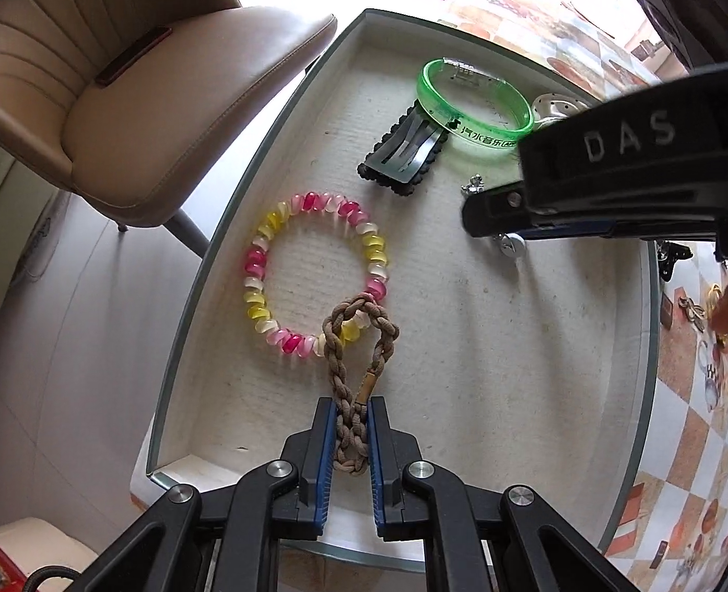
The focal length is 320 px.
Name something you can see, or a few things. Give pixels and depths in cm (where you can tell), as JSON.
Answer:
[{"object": "shallow felt-lined tray", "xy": [229, 220], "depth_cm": 11.2}, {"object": "pink-and-yellow beaded bracelet", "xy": [254, 270]}]

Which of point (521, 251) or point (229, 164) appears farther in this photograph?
point (229, 164)

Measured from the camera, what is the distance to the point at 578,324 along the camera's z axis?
146 millimetres

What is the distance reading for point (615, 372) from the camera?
139 mm

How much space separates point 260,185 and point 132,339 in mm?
794

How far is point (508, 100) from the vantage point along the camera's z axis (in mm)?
175

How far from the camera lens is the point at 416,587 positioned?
0.107 metres

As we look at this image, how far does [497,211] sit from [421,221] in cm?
3.8

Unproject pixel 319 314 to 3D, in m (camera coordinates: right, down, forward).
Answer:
(-0.019, 0.008, 0.136)

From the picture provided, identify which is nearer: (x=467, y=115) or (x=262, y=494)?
(x=262, y=494)

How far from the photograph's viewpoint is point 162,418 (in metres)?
0.092

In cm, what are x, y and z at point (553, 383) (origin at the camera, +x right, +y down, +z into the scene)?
(9.6, 4.2, 13.7)

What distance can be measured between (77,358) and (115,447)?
0.925 ft

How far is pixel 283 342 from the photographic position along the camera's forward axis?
12.7cm

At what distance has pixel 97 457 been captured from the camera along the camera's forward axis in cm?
58.3

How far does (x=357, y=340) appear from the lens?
0.134 metres

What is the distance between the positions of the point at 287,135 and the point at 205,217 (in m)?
0.742

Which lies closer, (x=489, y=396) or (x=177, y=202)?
(x=489, y=396)
